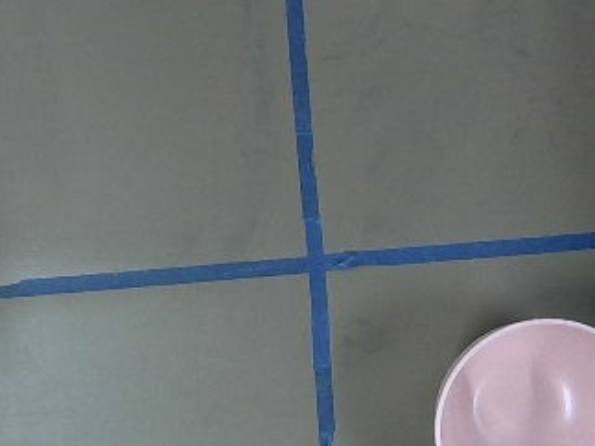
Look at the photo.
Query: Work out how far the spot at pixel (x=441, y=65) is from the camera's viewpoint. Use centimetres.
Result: I'd estimate 51.0 cm.
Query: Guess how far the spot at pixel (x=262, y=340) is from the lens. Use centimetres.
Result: About 50.6 cm.
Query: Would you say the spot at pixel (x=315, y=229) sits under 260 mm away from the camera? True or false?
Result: false
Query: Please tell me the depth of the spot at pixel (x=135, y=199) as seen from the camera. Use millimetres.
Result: The spot at pixel (x=135, y=199) sits about 502 mm away.
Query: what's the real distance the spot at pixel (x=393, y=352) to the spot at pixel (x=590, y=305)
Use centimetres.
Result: 12.2 cm
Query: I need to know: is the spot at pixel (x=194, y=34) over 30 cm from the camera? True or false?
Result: true
